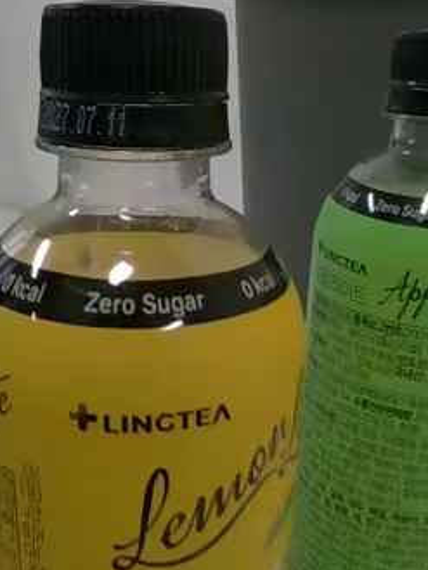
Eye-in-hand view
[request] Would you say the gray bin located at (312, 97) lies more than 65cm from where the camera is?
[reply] no
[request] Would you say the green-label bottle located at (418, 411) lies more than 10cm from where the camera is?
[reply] yes
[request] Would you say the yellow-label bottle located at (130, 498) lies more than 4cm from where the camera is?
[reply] yes
